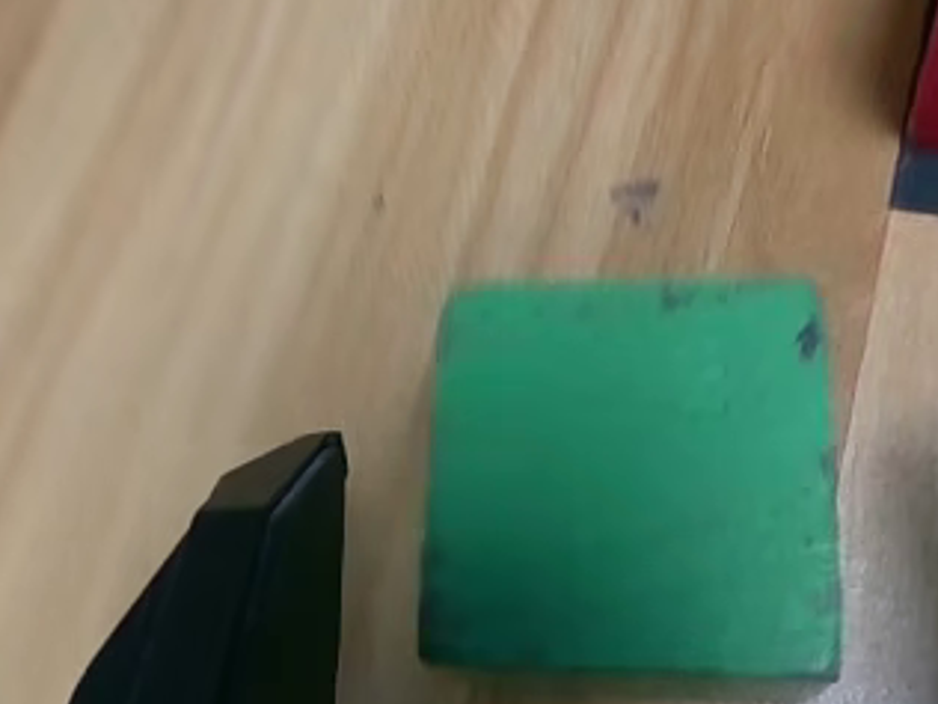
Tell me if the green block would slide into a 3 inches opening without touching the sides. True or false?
True
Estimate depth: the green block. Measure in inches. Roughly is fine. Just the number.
5
